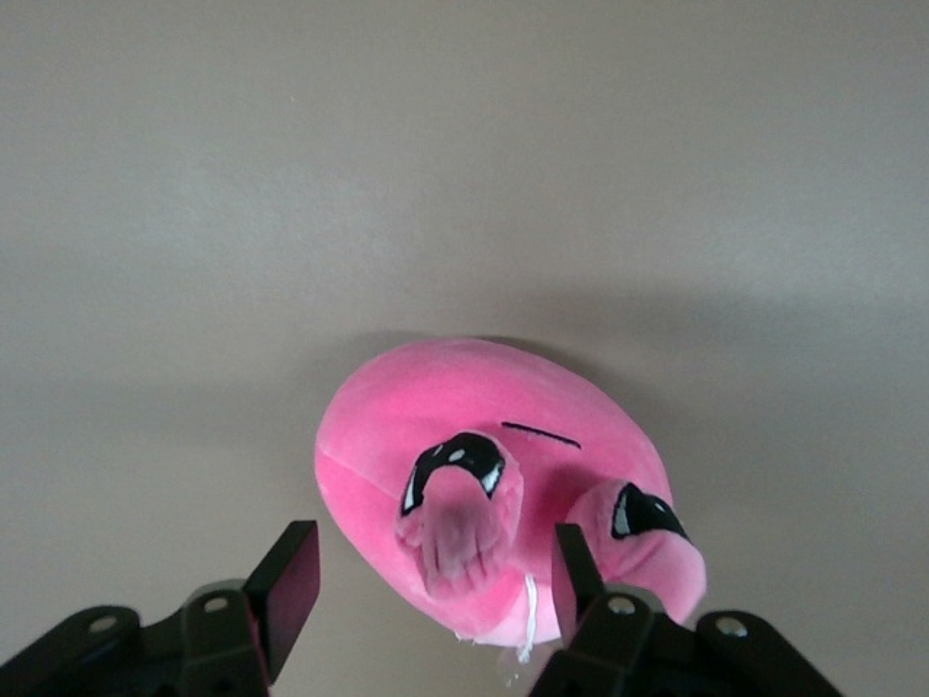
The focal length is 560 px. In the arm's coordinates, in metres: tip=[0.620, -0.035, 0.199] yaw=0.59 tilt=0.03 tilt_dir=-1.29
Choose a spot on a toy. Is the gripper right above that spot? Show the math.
Toy: pixel (479, 421)
Spot straight below the gripper: (441, 515)
Gap right in the image: about 0.014 m
Gap up in the image: about 0.025 m
Image right, in the arm's axes = (cos(yaw), sin(yaw)) = (cos(0.59), sin(0.59)) = (0.831, 0.556)
Image up, in the arm's axes = (-sin(yaw), cos(yaw)) = (-0.556, 0.831)
Move = gap right * image right + gap up * image up = 0.014 * (0.831, 0.556) + 0.025 * (-0.556, 0.831) = (-0.002, 0.029) m
New position = tip + move = (0.620, -0.035) + (-0.002, 0.029) = (0.618, -0.006) m
Length of the move = sqrt((-0.002)^2 + 0.029^2) = 0.029 m
Lined up (within 0.02 m)? 0.029 >= 0.02, so no
